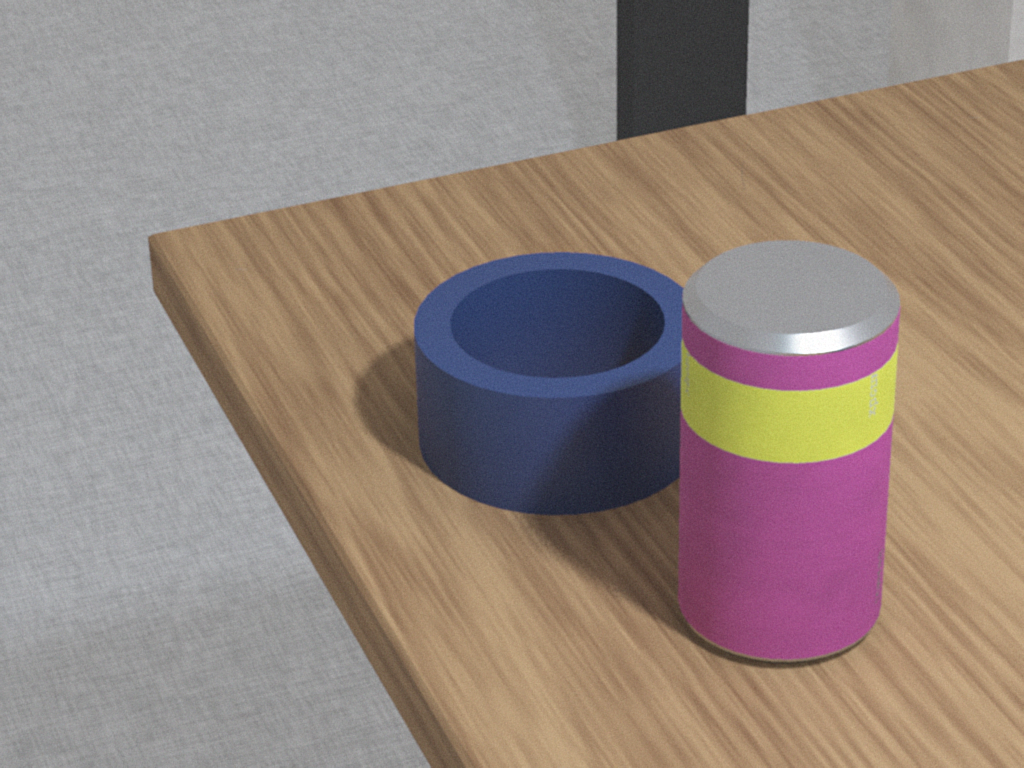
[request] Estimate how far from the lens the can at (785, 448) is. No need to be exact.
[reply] approx. 801 mm
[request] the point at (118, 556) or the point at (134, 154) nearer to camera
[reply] the point at (118, 556)
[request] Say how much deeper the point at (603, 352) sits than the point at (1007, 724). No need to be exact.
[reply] approx. 166 mm
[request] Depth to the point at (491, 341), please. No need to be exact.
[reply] approx. 979 mm
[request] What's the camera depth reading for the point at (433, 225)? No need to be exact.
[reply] approx. 1105 mm
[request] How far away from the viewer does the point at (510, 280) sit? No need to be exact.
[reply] approx. 971 mm
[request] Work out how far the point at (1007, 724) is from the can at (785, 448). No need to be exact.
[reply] approx. 113 mm
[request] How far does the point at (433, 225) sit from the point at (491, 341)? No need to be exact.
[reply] approx. 138 mm
